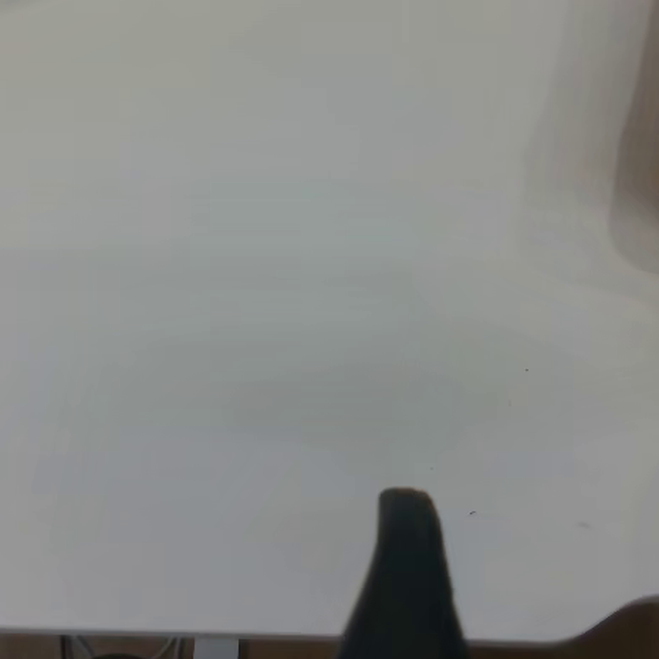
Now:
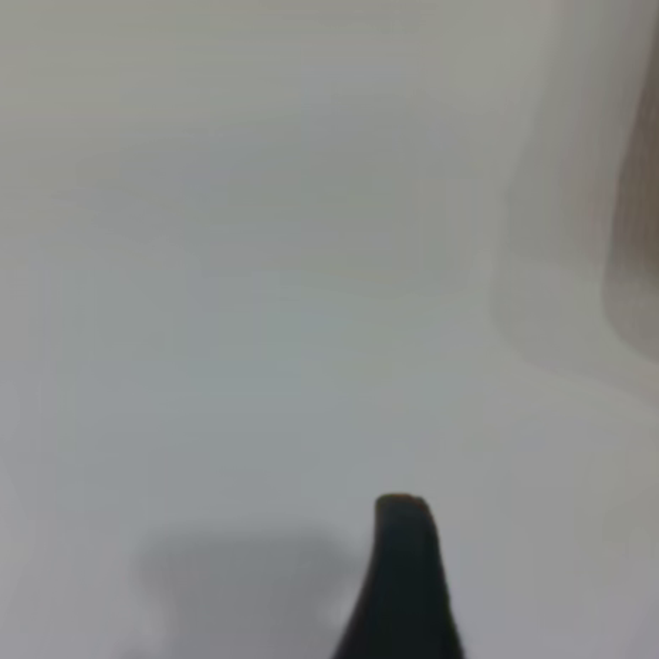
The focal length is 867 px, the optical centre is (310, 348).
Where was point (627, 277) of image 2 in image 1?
[628, 215]
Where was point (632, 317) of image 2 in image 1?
[634, 243]
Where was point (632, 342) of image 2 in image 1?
[634, 260]
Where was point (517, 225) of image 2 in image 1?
[537, 180]
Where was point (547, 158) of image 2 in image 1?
[560, 135]
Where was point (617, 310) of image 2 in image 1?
[621, 238]
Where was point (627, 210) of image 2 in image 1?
[626, 170]
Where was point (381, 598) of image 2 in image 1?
on the gripper
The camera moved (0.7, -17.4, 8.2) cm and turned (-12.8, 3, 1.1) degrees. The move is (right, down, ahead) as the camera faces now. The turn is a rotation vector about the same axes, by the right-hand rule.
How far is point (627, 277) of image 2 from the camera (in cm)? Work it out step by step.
In image 1: (628, 215)
Lens distortion: small
With the camera's turn undone = (628, 215) rotated by (12.8, -3, -1.1) degrees = (591, 4)
Shift in y = 4 - 277 = -273 px
Pixels from centre = 4 - 348 = -344 px
Depth = (focal length * move down - pixels from centre * move ahead) / shift = (867 * (-17.4) - (-344) * 8.2) / (-273) = (-15085.8 - (-2820.8)) / (-273) = -12265 / (-273) = 44.9 cm
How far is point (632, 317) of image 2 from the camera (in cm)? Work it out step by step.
In image 1: (634, 243)
Lens distortion: small
With the camera's turn undone = (634, 243) rotated by (12.8, -3, -1.1) degrees = (595, 35)
Shift in y = 35 - 317 = -282 px
Pixels from centre = 35 - 348 = -313 px
Depth = (focal length * move down - pixels from centre * move ahead) / shift = (867 * (-17.4) - (-313) * 8.2) / (-282) = (-15085.8 - (-2566.6)) / (-282) = -12519.2 / (-282) = 44.4 cm
